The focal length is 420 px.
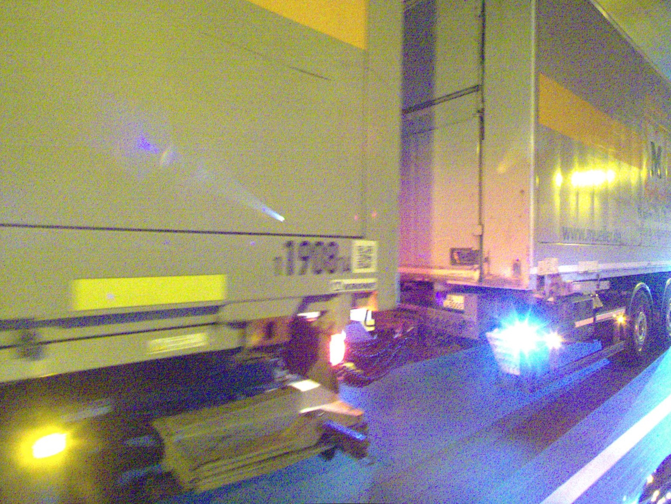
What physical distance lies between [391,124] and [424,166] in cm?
197

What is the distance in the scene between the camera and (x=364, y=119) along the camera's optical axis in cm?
185

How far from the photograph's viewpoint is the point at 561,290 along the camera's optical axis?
3722 millimetres

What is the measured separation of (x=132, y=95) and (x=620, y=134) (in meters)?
4.97

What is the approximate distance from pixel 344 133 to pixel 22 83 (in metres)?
1.10

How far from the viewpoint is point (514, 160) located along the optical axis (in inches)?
132

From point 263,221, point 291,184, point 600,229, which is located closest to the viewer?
point 263,221

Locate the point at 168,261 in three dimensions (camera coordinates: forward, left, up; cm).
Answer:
(151, 59, -3)

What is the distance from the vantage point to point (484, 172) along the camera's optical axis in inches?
140

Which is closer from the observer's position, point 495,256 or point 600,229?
point 495,256

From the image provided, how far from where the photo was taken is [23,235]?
4.01ft

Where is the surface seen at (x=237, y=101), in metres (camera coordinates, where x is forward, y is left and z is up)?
(1.52, 0.35, 0.53)

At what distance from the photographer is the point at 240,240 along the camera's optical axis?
1.57 metres

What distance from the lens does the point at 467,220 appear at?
3.69m

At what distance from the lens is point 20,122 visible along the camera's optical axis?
3.94ft

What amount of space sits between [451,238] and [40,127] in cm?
325

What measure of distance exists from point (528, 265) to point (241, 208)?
2525 mm

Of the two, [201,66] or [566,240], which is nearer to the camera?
[201,66]

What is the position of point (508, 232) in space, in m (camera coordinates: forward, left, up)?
(3.38, -1.43, 0.15)

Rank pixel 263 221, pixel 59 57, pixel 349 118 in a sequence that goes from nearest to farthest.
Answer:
pixel 59 57 < pixel 263 221 < pixel 349 118

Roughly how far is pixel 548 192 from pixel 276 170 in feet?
7.99

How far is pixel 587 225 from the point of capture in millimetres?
3909
